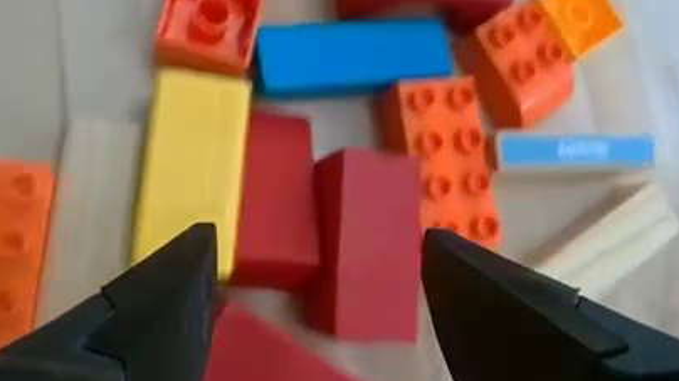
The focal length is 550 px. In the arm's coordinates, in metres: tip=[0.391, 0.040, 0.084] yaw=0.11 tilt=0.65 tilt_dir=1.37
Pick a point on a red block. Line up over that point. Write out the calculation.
Red block: pixel (278, 260)
Where the gripper would land: (260, 267)
Error right in the picture ~ 0.005 m
Error up in the picture ~ 0.002 m
Picture right, in the arm's axes = (cos(yaw), sin(yaw)) = (cos(0.11), sin(0.11)) = (0.994, 0.110)
Picture up, in the arm's axes = (-sin(yaw), cos(yaw)) = (-0.110, 0.994)
Move = error right * picture right + error up * picture up = 0.005 * (0.994, 0.110) + 0.002 * (-0.110, 0.994) = (0.005, 0.003) m
Target = tip + move = (0.391, 0.040) + (0.005, 0.003) = (0.396, 0.043) m
Length of the move = sqrt(0.005**2 + 0.003**2) = 0.006 m
Lined up before moving (within 0.02 m)? 0.006 < 0.02, so yes
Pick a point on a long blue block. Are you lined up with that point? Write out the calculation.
Long blue block: pixel (323, 59)
Where the gripper would land: (260, 267)
Error right in the picture ~ 0.023 m
Error up in the picture ~ 0.074 m
Picture right, in the arm's axes = (cos(yaw), sin(yaw)) = (cos(0.11), sin(0.11)) = (0.994, 0.110)
Picture up, in the arm's axes = (-sin(yaw), cos(yaw)) = (-0.110, 0.994)
Move = error right * picture right + error up * picture up = 0.023 * (0.994, 0.110) + 0.074 * (-0.110, 0.994) = (0.015, 0.076) m
Target = tip + move = (0.391, 0.040) + (0.015, 0.076) = (0.406, 0.116) m
Length of the move = sqrt(0.015**2 + 0.076**2) = 0.077 m
Lined up (within 0.02 m)? 0.077 >= 0.02, so no
